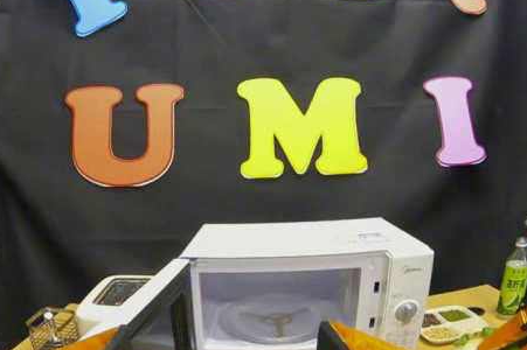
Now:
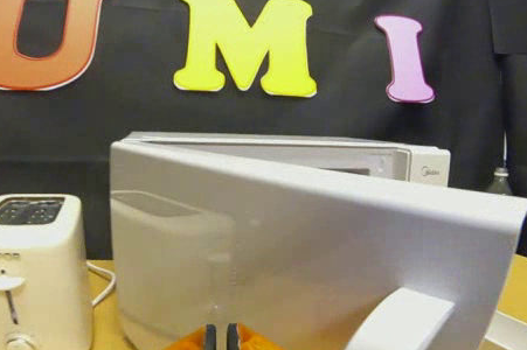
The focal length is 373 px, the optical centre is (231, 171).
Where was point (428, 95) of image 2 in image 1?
[479, 155]
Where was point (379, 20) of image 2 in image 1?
[427, 85]
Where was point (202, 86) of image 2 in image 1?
[265, 174]
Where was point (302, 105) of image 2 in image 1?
[355, 181]
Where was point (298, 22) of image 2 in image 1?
[347, 103]
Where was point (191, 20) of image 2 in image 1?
[250, 115]
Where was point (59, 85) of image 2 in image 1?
[149, 181]
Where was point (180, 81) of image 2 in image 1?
[246, 171]
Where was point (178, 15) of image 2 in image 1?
[239, 112]
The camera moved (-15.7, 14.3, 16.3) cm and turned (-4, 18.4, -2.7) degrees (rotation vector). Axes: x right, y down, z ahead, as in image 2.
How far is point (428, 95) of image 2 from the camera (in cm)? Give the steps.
Same point in image 1: (479, 155)
Lens distortion: too large to triangulate
Depth ≈ 98.0 cm
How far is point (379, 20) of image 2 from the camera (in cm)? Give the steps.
Same point in image 1: (427, 85)
Lens distortion: too large to triangulate
Depth ≈ 91.1 cm
